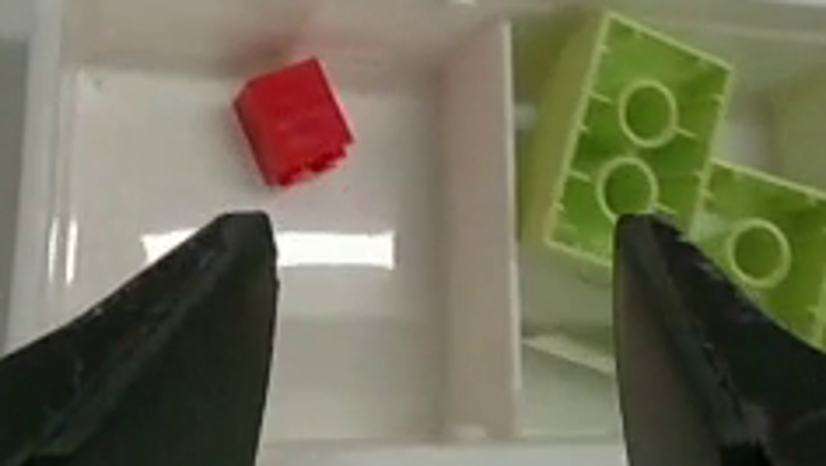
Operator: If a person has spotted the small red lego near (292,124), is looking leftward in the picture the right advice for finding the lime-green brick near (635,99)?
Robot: No.
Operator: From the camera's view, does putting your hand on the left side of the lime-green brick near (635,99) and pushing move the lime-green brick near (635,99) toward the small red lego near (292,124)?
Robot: No.
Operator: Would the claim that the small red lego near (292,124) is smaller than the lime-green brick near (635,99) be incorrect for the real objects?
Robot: No.
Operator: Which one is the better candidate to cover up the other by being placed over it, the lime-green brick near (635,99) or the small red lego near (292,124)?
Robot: The lime-green brick.
